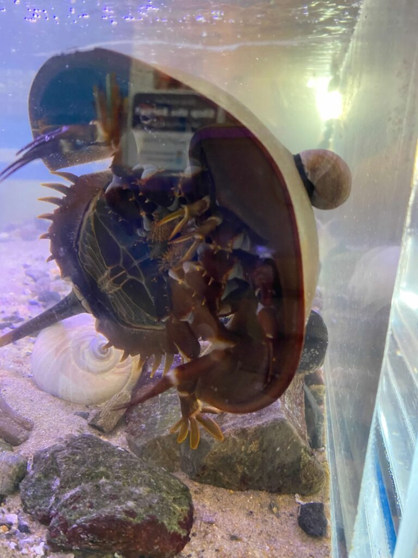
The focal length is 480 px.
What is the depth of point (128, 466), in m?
0.248
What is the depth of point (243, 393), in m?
0.174
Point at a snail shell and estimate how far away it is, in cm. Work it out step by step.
Position in the image: (80, 363)
Opposite edges: (34, 345), (135, 382)
Size in pixels = √((135 - 34)² + (382 - 345)²) = 108 px
True size ≈ 7.6 cm
Distance from the camera = focal length · true size / size in pixels = 480 · 7.6 / 108 = 33.8 cm
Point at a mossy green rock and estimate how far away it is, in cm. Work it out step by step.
Position in the image: (240, 449)
Opposite edges: (128, 433), (315, 456)
Size in pixels = √((315 - 128)² + (456 - 433)²) = 188 px
True size ≈ 10.4 cm
Distance from the camera = focal length · true size / size in pixels = 480 · 10.4 / 188 = 26.6 cm
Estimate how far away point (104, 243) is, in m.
0.229
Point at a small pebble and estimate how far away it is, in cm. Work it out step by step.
Position in the image: (312, 519)
Opposite edges: (307, 503), (318, 536)
Size in pixels = √((318 - 307)² + (536 - 503)²) = 35 px
True size ≈ 1.8 cm
Distance from the camera = focal length · true size / size in pixels = 480 · 1.8 / 35 = 24.7 cm
